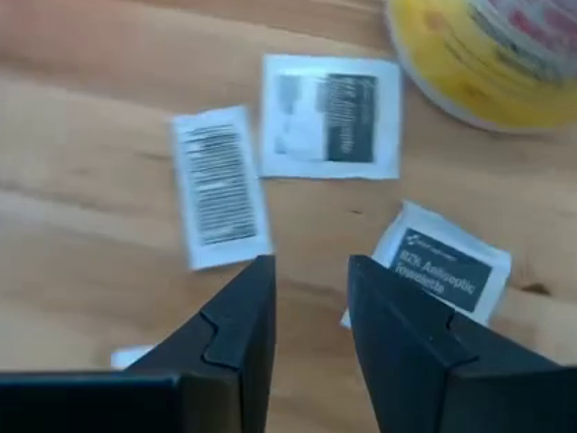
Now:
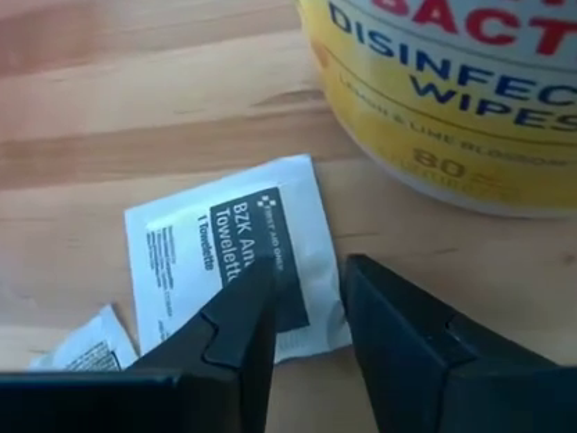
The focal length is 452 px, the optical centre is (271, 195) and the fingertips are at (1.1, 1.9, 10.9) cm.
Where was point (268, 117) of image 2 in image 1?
[347, 9]
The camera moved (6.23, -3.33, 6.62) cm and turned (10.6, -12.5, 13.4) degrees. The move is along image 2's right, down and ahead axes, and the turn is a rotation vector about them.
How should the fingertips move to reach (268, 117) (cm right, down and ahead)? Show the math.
Same point in image 1: (347, 9)
Lens distortion: small
With the camera's turn undone = (347, 9) rotated by (-10.6, 12.5, -13.4) degrees = (409, 70)
Disparity in x = 409 - 268 = 141 px
Pixels from centre = 409 - 271 = 138 px
Depth = (focal length * move right - pixels from centre * move ahead) / disparity = (452 * 6.23 - 138 * 6.62) / 141 = (2815.96 - 913.56) / 141 = 1902.4 / 141 = 13.5 cm
Right of the camera = (x - centre x) * depth / focal length = (268 - 271) * 13.5 / 452 = -0.1 cm
Down from the camera = (y - centre y) * depth / focal length = (117 - 195) * 13.5 / 452 = -2.3 cm
From the fingertips = (right, down, depth) - fingertips = (-0.1, -2.3, 13.5) - (1.1, 1.9, 10.9) = (-1.2, -4.2, 2.6) cm
Between the fingers? no
